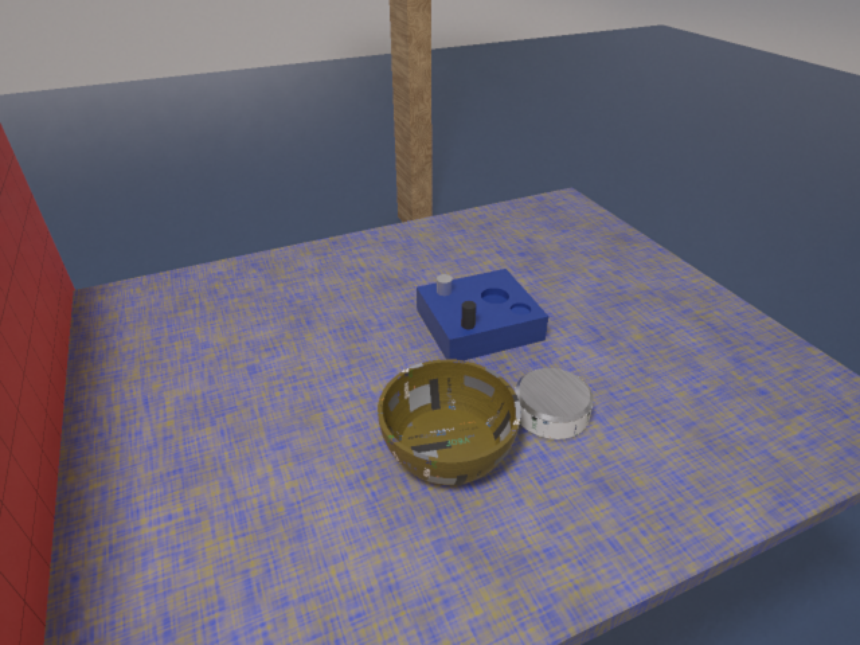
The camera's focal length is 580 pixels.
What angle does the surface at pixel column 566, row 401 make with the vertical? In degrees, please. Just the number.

90

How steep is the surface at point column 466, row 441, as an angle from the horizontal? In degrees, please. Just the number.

0

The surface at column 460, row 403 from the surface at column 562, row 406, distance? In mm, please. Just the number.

113

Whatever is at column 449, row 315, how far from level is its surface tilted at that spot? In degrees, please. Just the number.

0

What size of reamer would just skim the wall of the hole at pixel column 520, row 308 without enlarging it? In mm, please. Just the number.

27

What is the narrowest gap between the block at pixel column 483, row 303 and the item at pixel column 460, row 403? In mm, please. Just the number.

63

